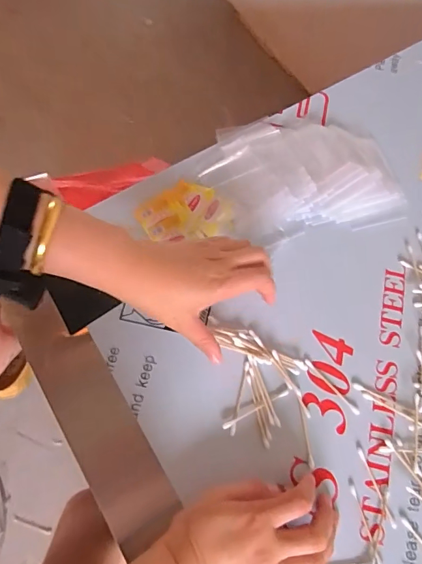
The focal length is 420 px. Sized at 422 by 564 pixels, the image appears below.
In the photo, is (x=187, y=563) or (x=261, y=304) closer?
(x=187, y=563)

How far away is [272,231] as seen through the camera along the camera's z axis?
1.511 ft

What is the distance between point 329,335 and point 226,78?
1.203 metres

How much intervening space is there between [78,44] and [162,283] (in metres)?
1.353

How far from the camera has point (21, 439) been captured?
0.841 metres

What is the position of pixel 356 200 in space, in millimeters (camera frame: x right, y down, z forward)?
(169, -95, 471)

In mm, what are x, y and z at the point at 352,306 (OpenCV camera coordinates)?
(155, 27, 443)

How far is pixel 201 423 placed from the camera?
0.399m

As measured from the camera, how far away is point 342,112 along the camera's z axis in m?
0.575

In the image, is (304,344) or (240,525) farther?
(304,344)

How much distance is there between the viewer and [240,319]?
1.434 ft

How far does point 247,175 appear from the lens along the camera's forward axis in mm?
480

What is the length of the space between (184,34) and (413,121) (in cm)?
98.9

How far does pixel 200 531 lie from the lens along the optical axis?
335mm

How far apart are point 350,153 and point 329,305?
0.184 meters

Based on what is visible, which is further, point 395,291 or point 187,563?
point 395,291

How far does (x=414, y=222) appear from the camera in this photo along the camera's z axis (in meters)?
0.472

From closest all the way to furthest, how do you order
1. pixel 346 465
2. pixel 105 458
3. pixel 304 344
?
pixel 346 465 → pixel 304 344 → pixel 105 458

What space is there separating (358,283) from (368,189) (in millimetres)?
112

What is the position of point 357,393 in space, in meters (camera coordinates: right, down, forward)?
(0.148, 0.111, 0.407)

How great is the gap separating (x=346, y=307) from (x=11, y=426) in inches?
28.39

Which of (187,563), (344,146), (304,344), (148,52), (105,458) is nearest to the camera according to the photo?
(187,563)

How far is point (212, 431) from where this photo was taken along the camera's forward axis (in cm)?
39.3
